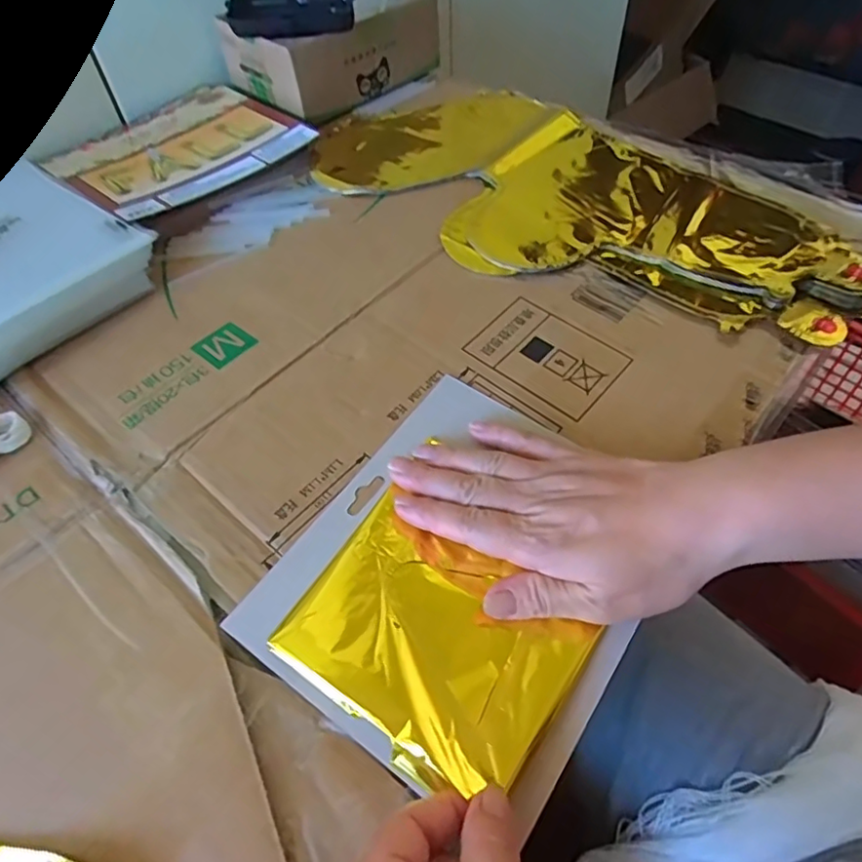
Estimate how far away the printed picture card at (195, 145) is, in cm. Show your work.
Endpoints: (41, 166), (316, 132)
Actual size ~ 24.5 cm
Size in pixels = sqrt((316 - 41)**2 + (166 - 132)**2) = 277 px
Focal length ~ 600 px
Distance = focal length * actual size / size in pixels = 600 * 24.5 / 277 = 53.1 cm
